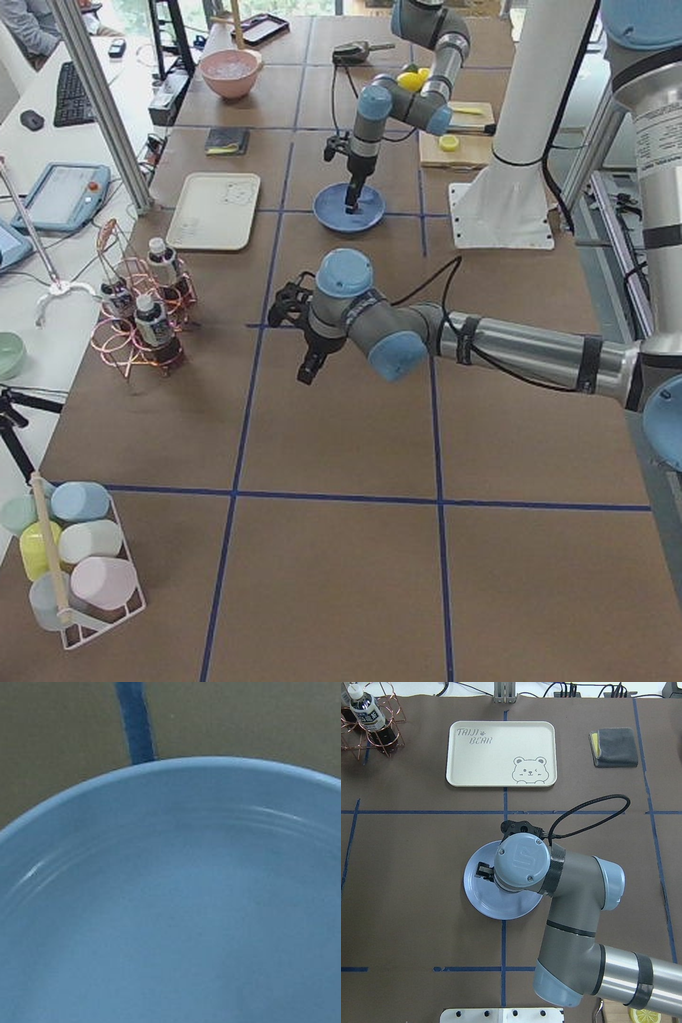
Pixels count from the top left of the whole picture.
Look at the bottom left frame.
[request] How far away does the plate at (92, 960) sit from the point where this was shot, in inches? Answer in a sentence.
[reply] The distance from the camera to the plate at (92, 960) is 7.6 in.
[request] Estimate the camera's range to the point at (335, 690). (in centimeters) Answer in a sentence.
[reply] Looking through the camera, the point at (335, 690) is about 19.7 cm away.
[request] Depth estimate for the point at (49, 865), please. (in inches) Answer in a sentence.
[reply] The point at (49, 865) appears at a camera distance of 7.5 in.
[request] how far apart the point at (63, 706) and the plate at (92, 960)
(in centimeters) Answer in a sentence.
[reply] The real-world distance between the point at (63, 706) and the plate at (92, 960) is approximately 9.0 cm.
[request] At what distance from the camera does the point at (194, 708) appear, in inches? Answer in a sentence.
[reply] In camera coordinates, the point at (194, 708) has a depth of 8.0 in.
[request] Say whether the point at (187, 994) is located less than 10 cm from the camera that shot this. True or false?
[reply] False
